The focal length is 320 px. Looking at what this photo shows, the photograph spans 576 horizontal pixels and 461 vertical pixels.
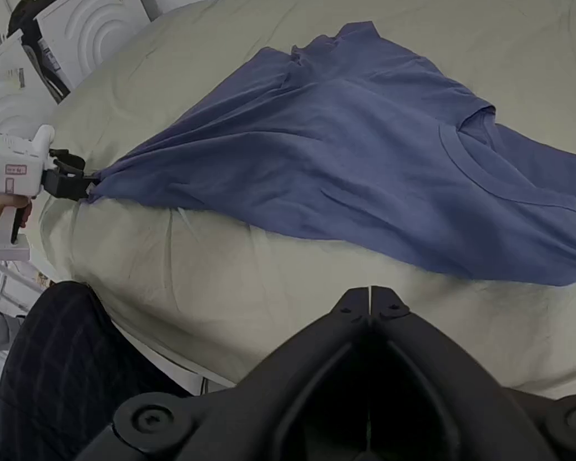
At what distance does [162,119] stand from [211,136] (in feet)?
0.664

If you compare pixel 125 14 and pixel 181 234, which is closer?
pixel 181 234

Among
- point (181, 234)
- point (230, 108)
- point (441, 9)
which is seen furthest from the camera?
point (441, 9)

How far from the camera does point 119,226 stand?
433 millimetres

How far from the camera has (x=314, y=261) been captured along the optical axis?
0.304 meters

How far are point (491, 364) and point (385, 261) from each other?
13.0 cm

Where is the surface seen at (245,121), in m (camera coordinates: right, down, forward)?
(-0.062, -0.144, 0.414)

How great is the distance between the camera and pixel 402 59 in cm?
39.1

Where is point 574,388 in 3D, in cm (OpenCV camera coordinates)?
(20.7, 14.5, 16.1)

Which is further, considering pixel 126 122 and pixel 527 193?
pixel 126 122

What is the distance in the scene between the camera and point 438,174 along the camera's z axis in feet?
0.873

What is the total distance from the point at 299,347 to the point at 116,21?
1.643 meters

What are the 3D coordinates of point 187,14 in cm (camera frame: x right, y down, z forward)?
(-45.2, -80.7, 102.8)

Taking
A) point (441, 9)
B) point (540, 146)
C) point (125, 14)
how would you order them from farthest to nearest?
point (125, 14) → point (441, 9) → point (540, 146)

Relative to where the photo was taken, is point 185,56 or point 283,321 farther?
point 185,56

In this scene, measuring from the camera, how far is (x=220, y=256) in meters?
0.344

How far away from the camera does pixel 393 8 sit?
542 mm

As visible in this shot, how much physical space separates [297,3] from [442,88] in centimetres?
62.4

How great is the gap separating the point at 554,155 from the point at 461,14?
0.416 meters

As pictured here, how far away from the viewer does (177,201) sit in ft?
1.321

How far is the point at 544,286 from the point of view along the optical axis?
209mm

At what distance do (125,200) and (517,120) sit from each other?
1.844 feet

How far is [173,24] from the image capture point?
99.0cm
